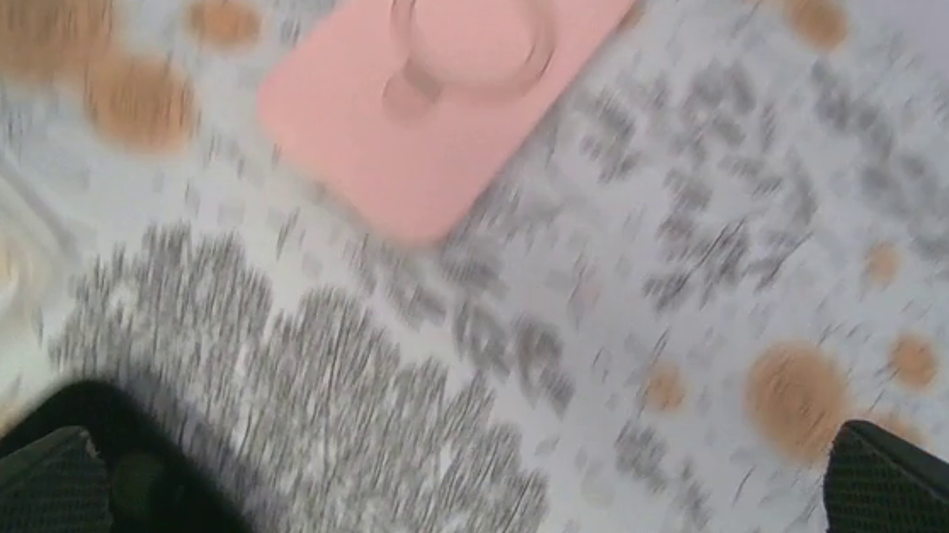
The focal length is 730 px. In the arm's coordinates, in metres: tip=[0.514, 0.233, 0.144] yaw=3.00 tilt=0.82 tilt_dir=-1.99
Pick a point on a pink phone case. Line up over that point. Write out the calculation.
Pink phone case: pixel (410, 91)
Spot straight below the gripper: (356, 471)
Offset right in the picture ≈ 0.010 m
Offset up in the picture ≈ 0.116 m
Picture right, in the arm's axes = (cos(yaw), sin(yaw)) = (cos(3.00), sin(3.00)) = (-0.990, 0.141)
Picture up, in the arm's axes = (-sin(yaw), cos(yaw)) = (-0.141, -0.990)
Move = offset right · picture right + offset up · picture up = 0.010 · (-0.990, 0.141) + 0.116 · (-0.141, -0.990) = (-0.026, -0.113) m
Target = tip + move = (0.514, 0.233) + (-0.026, -0.113) = (0.488, 0.120) m
Distance to move = √((-0.026)² + (-0.113)²) = 0.116 m
Lined up before moving (within 0.02 m)? 0.116 ≥ 0.02, so no
